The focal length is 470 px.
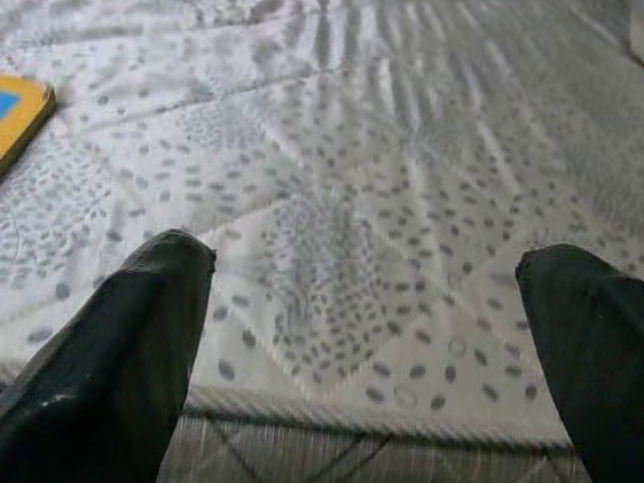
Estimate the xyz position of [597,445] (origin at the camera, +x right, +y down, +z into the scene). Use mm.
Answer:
(44, 33, 75)

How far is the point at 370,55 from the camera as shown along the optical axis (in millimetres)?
432

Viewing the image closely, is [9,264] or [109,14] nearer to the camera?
[9,264]

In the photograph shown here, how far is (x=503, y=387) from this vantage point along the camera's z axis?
0.724ft

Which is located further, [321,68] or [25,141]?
[321,68]

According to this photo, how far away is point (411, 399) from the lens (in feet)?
0.67

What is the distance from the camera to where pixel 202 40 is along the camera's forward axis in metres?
0.37

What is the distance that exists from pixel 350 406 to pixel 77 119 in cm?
22.4

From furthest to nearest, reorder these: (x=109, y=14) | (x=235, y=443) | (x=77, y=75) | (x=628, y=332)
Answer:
(x=109, y=14)
(x=77, y=75)
(x=235, y=443)
(x=628, y=332)

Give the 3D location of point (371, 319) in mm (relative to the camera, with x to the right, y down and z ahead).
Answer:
(24, 38, 228)

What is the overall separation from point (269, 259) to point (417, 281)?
81 mm

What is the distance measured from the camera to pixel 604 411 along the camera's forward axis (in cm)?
7.3

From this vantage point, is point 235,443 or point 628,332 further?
point 235,443

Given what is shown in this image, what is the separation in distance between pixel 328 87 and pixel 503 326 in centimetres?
22.8

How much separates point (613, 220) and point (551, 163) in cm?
6.7

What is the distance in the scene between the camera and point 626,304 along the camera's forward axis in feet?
0.23

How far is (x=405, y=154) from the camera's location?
1.093 ft

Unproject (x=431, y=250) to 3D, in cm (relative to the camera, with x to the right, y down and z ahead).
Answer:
(6.4, 0.5, 27.1)

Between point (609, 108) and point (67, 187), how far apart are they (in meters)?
0.53

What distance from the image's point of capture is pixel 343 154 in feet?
1.03

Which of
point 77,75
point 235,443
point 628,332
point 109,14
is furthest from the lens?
point 109,14

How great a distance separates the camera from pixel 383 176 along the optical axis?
1.013 feet

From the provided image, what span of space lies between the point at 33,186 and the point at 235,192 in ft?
0.33
